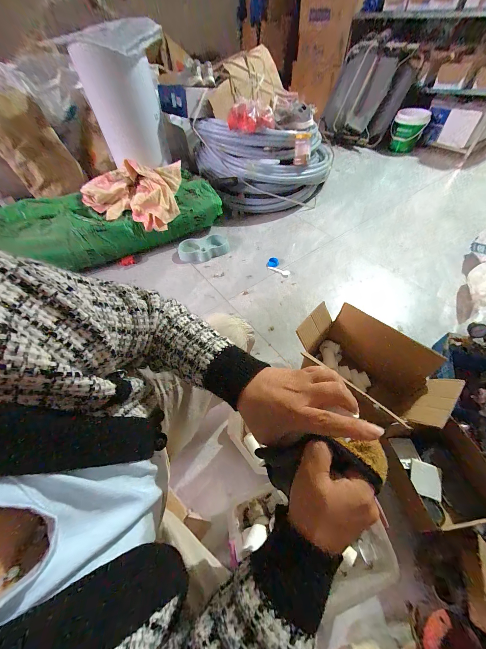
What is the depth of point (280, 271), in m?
1.276
